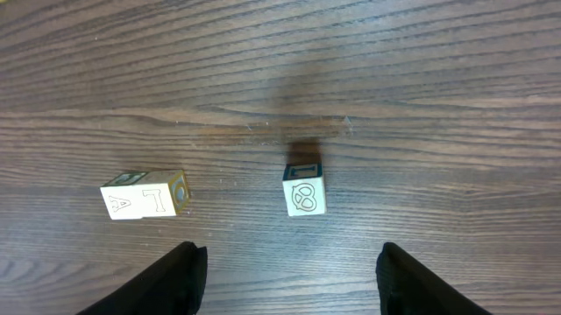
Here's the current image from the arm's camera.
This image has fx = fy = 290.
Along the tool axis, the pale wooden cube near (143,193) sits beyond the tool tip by 119 mm.
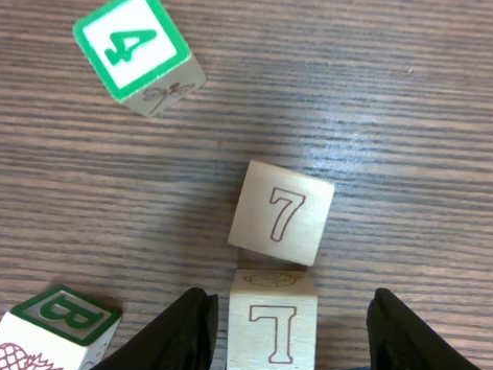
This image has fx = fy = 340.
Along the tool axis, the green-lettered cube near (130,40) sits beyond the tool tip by 51 mm.
